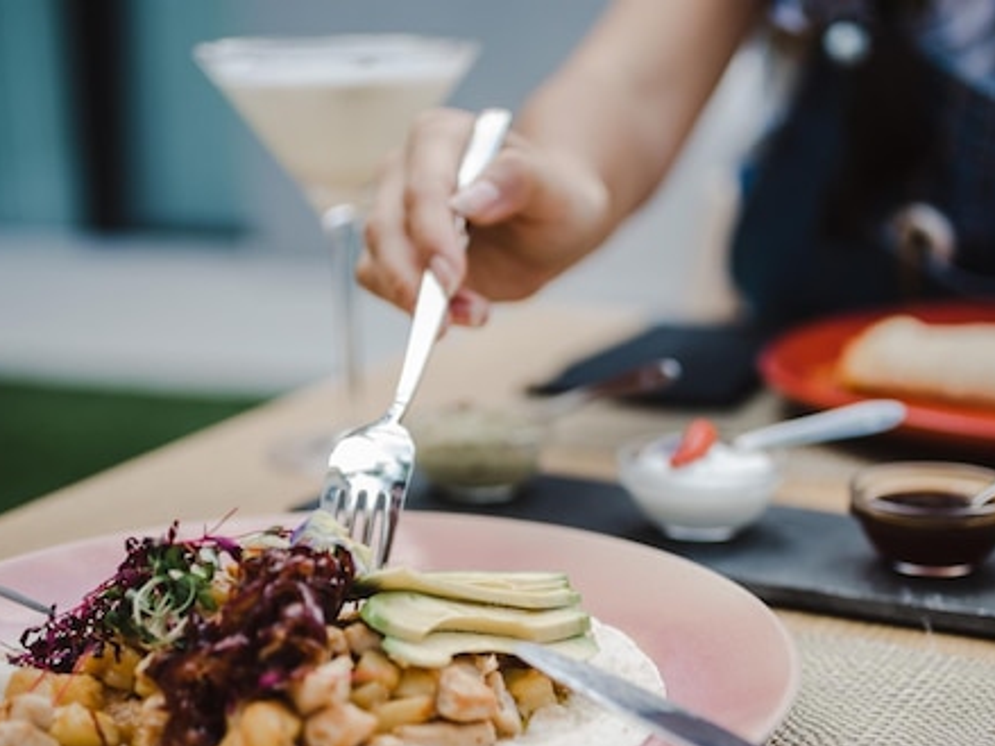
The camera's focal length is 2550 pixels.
Q1. length the fork at column 388, row 441 please
1: 0.170 meters
2: 0.307 meters
A1. 1

Q2. Length of the avocado slice at column 468, row 617 (longest side)?
1: 0.051 meters
2: 0.074 meters
A2. 2

Q3. Work out how far the avocado slice at column 468, row 617 is from the camera's viewpoint.
1: 1.408 meters
2: 2.385 meters
3: 0.491 meters
4: 0.831 meters
A3. 4

